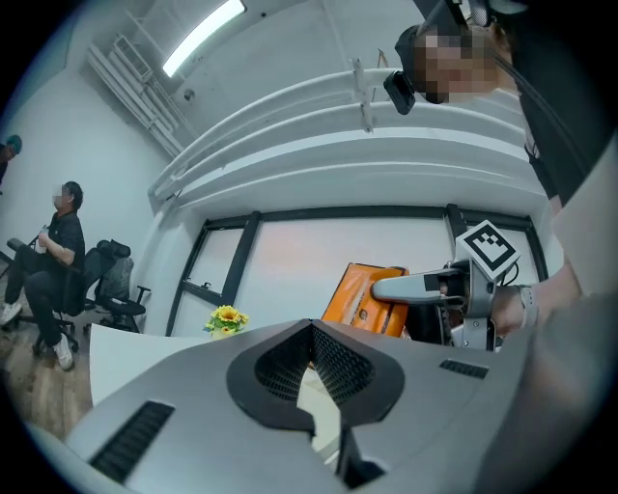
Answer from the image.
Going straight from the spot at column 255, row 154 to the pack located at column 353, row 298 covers 143.5 cm.
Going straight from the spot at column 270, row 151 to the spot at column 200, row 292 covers 151.8 cm.
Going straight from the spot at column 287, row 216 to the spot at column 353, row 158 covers 73.3 cm.
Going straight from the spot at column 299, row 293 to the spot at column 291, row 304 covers 10.0 cm.
